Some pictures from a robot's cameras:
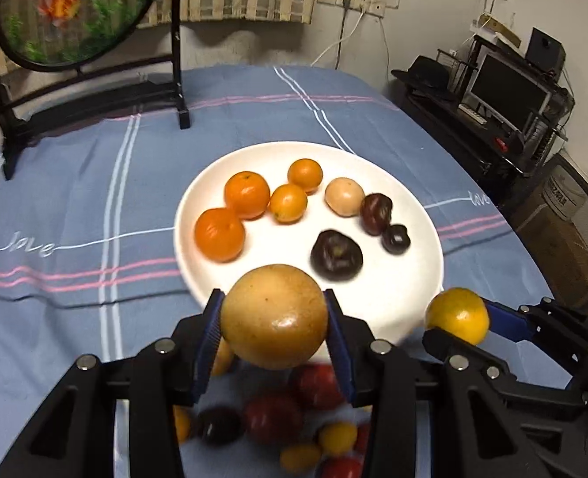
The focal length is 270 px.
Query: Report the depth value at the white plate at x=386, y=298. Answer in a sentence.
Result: It's about 234 mm away.
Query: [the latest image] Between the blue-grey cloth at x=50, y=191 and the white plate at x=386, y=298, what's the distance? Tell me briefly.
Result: Estimated: 413 mm.
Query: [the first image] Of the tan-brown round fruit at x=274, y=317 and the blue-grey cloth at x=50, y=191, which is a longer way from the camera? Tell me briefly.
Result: Probably the blue-grey cloth.
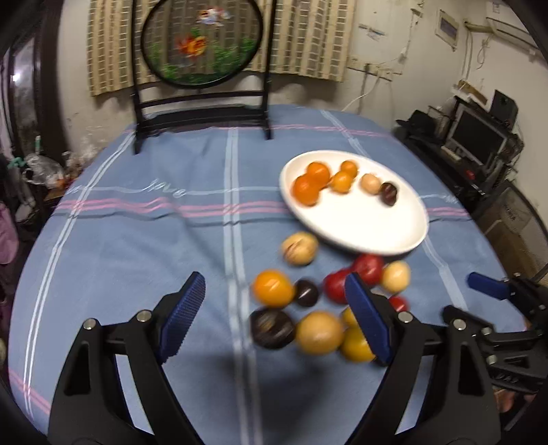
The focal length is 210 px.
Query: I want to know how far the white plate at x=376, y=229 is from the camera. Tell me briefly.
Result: Maybe 295 mm.
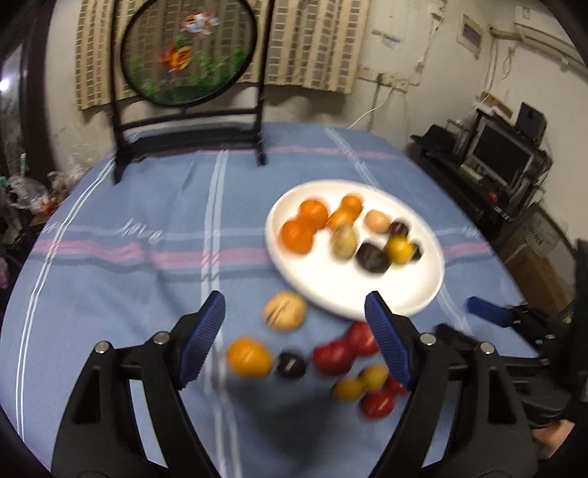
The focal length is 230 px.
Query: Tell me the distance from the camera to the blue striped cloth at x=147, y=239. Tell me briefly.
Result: About 272 mm from the camera.
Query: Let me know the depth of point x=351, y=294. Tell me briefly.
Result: Estimated at 252 mm.
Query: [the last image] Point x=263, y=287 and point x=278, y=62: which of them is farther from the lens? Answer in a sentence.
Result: Point x=278, y=62 sits farther back.
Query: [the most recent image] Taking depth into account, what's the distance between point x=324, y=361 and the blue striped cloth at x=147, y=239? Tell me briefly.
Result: approx 274 mm
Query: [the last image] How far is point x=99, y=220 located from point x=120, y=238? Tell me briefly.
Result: approx 85 mm
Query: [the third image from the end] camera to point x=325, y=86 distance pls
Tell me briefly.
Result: Close to 497 mm.
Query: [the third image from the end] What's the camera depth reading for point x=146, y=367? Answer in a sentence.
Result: It's about 63 mm away.
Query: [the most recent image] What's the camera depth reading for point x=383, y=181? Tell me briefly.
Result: 454 mm from the camera.
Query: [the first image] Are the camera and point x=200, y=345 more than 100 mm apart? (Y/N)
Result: N
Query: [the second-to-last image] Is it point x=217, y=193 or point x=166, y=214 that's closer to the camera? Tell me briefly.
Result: point x=166, y=214
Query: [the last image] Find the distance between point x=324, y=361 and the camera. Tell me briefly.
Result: Somewhere near 173 mm.
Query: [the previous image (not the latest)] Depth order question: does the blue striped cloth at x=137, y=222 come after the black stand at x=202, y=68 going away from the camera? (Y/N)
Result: N
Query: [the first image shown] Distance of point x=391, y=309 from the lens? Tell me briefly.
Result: Looks like 225 mm.
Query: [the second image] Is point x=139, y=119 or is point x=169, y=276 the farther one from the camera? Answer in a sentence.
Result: That would be point x=139, y=119.
